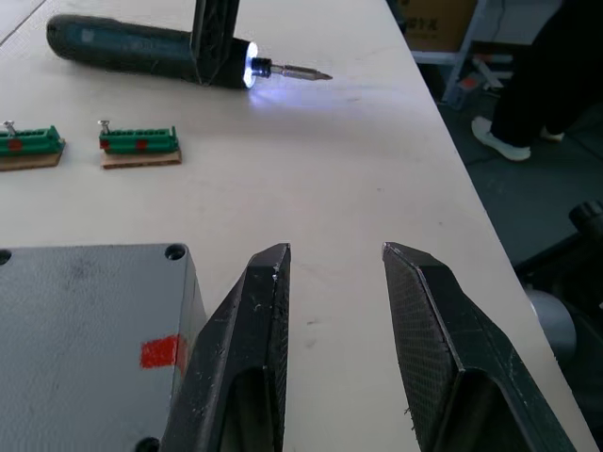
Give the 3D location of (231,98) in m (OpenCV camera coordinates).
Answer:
(-0.059, -0.104, 0.307)

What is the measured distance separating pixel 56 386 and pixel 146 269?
0.044 m

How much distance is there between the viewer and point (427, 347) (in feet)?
0.222

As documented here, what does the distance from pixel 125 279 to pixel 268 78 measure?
25.4 centimetres

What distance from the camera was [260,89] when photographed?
31.9 cm

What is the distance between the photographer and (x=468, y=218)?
24.6cm

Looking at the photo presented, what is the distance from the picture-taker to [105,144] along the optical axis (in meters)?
0.239

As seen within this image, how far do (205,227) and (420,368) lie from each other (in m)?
0.171

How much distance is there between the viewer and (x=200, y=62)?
0.279m

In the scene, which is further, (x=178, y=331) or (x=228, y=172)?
(x=228, y=172)

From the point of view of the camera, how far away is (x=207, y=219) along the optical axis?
0.735 feet

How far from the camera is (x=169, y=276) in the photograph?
134 millimetres

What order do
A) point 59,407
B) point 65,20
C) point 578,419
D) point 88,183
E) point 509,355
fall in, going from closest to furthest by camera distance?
point 509,355 < point 59,407 < point 578,419 < point 88,183 < point 65,20

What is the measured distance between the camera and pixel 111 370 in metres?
0.112

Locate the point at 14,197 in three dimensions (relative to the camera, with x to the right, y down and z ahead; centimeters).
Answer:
(-17.4, -1.6, 22.2)

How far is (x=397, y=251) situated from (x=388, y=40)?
0.388 metres

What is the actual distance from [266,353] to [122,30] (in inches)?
12.66

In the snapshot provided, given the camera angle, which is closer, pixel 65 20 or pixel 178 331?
pixel 178 331

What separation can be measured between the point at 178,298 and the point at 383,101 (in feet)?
0.874

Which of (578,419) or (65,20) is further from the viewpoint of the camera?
(65,20)

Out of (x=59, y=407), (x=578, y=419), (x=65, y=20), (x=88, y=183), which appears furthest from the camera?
(x=65, y=20)

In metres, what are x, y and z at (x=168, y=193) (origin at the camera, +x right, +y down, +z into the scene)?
(-0.085, -0.020, 0.235)

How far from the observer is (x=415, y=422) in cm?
7.4
